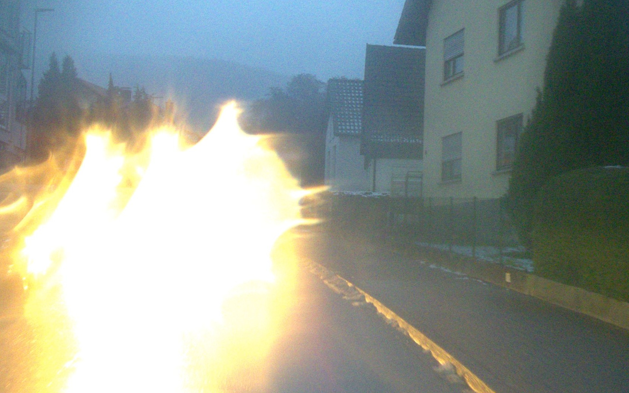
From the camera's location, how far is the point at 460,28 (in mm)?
35466

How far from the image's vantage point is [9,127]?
38690 millimetres

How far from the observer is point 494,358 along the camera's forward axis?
432 inches

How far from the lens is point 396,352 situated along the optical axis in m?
11.8

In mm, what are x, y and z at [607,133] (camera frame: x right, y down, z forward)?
(4978, -1070, 21429)

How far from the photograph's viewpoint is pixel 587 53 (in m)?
22.9

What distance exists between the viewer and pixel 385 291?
1742 centimetres

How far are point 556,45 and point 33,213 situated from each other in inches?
602

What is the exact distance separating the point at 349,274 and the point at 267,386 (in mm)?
11531

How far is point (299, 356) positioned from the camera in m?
11.5

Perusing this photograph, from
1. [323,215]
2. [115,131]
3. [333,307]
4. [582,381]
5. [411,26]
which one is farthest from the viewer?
[115,131]

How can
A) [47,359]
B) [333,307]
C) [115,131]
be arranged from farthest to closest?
[115,131] → [333,307] → [47,359]

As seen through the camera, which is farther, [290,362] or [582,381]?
[290,362]

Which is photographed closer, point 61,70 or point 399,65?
point 399,65

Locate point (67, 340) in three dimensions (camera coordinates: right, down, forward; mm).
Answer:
(-2419, 1396, 12300)

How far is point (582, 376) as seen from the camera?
10.1 metres

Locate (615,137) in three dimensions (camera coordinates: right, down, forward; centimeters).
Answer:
(509, -99, 2135)

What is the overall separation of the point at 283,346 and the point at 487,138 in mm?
21468

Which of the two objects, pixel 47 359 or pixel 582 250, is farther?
pixel 582 250

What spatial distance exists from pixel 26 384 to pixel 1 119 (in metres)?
30.5

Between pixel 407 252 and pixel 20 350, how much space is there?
18101 millimetres

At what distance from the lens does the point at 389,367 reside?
10.9 metres

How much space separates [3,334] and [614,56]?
1309cm
